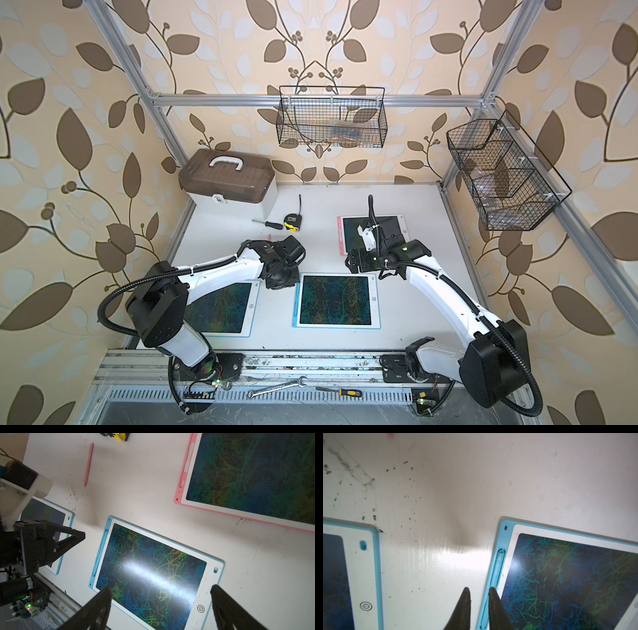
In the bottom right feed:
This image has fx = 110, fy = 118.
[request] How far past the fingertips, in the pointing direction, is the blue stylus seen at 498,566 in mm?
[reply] 42
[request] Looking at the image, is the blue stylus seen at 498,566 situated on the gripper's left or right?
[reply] right
